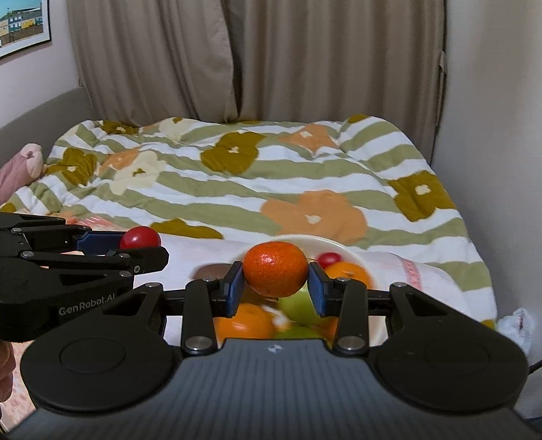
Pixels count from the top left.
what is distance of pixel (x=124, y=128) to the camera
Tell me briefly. Close to 134.1 cm.
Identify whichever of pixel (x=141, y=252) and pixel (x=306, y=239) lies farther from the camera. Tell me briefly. The farther one is pixel (x=306, y=239).
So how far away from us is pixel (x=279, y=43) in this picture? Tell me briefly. Approximately 100.8 cm.
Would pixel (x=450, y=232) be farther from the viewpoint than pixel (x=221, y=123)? Nope.
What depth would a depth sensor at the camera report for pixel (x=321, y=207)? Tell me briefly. I'd say 70.8 cm.
